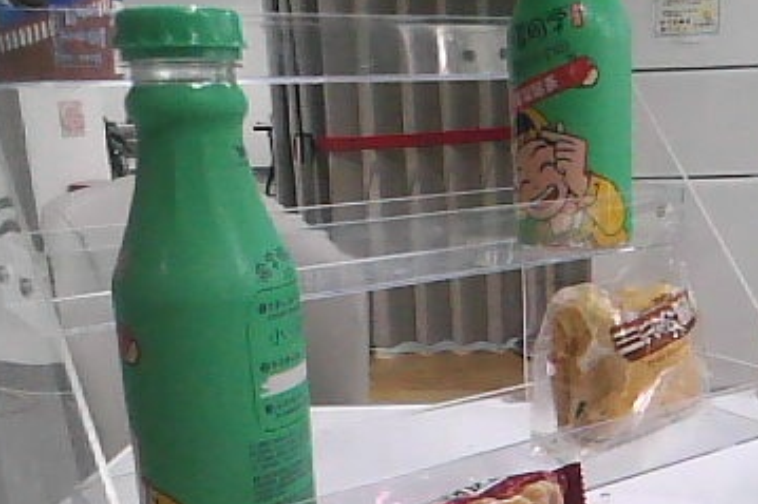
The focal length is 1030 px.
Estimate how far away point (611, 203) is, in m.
0.549
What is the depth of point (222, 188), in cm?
35.9
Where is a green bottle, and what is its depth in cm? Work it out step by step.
Location: (205, 275)
Edge pixels: (114, 302), (297, 286)
Size in pixels = sqrt((297 - 114)**2 + (302 - 286)**2) = 184 px
True size ~ 6.3 cm
Depth = focal length * true size / size in pixels = 1030 * 6.3 / 184 = 35.3 cm
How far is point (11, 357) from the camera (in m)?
0.489
